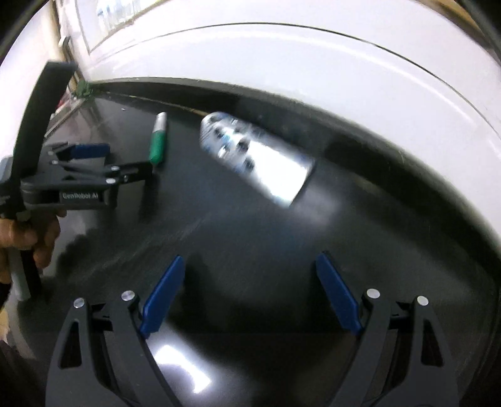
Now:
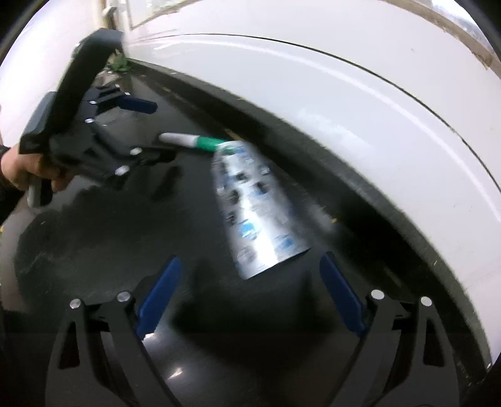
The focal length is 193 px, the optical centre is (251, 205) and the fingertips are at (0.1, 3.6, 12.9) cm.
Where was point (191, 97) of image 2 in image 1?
[158, 95]
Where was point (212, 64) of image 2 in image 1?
[170, 61]
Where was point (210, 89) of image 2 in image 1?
[173, 83]
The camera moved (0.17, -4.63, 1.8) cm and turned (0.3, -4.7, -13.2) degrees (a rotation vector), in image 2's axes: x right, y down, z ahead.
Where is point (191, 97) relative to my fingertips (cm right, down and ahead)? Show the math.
Same point in image 1: (158, 95)
Lens distortion: too large to triangulate
Estimated depth ≈ 24.4 cm
Right of the camera ≈ -9.0 cm
Down from the camera ≈ -16.1 cm
Offset = (right, down, depth) - fingertips = (-9.0, -16.1, 24.4) - (0.1, 3.6, 12.9) = (-9.1, -19.7, 11.5) cm
Between the fingers? no
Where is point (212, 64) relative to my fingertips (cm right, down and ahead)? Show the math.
Same point in image 1: (170, 61)
Lens distortion: too large to triangulate
Estimated depth ≈ 18.7 cm
Right of the camera ≈ -4.9 cm
Down from the camera ≈ -17.5 cm
Offset = (right, down, depth) - fingertips = (-4.9, -17.5, 18.7) - (0.1, 3.6, 12.9) = (-5.0, -21.1, 5.8) cm
Between the fingers? no
